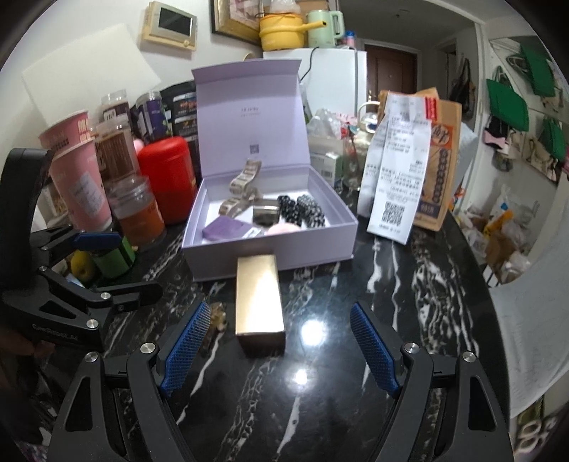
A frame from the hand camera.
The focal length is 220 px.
Tell me how far into the scene point <443, 242> sits, measured from the camera. Answer: approx. 314 millimeters
dist point <443, 242> to point <431, 122>? Answer: approx. 210 millimeters
How far into the scene is point <428, 278>, counting from the camera? Answer: approx. 257 millimeters
How far is point <431, 122> from me, looking through this camera? Answer: approx. 246 millimeters
